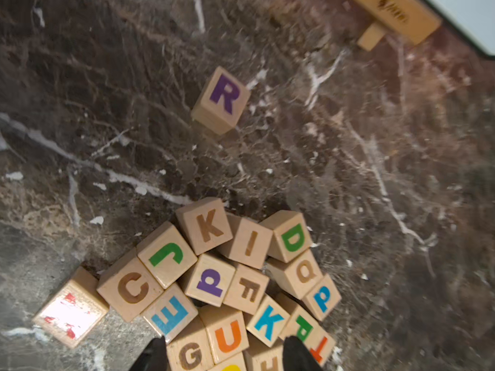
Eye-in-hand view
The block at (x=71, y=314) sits 14.3 cm from the camera.
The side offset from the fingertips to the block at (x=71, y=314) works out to 8.8 cm left.
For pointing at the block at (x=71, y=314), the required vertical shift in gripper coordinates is down.
